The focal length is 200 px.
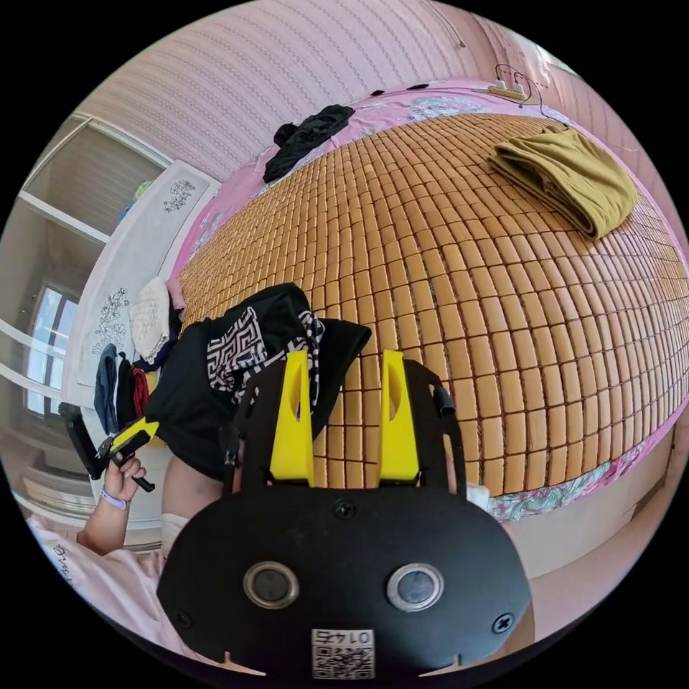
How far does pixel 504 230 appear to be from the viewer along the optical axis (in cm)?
18.0

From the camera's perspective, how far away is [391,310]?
23.3cm

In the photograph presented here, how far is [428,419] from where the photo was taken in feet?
0.24

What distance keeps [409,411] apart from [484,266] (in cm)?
21.5

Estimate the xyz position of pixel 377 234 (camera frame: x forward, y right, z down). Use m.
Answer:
(0.275, 0.054, -0.179)

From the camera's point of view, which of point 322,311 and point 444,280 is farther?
point 322,311

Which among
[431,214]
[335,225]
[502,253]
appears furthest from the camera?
[335,225]

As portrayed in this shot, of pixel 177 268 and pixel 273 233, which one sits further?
pixel 177 268

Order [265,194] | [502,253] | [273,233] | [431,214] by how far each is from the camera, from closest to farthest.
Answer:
[502,253], [431,214], [273,233], [265,194]

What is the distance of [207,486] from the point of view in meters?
0.40

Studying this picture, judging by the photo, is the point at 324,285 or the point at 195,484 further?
the point at 195,484

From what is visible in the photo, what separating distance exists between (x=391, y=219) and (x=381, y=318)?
17.2 centimetres

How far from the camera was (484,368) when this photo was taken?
0.17 meters

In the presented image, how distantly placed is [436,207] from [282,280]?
11.50 inches

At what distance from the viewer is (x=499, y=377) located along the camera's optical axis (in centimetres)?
16.0

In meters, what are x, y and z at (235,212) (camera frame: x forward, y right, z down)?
(0.685, -0.463, -0.611)

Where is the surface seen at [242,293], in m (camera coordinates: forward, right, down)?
(0.419, -0.226, -0.135)

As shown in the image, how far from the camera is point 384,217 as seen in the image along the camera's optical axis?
0.913 ft

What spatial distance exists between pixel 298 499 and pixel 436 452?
0.05 metres

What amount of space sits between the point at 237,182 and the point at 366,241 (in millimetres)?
1415

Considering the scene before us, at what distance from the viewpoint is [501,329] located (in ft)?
0.55

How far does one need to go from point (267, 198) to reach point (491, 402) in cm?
81.0

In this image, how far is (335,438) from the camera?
0.742 feet
